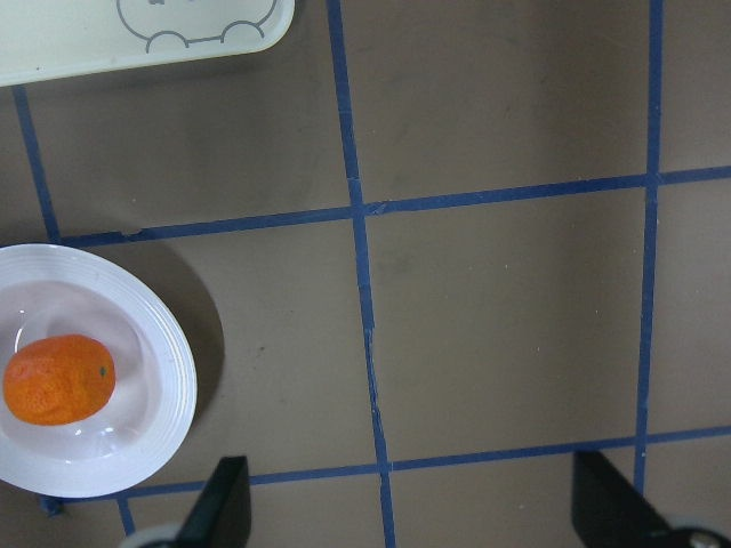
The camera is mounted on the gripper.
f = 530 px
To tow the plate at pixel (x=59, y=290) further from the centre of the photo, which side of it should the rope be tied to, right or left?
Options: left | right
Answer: left
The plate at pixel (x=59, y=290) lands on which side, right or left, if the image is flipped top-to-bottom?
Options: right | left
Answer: left
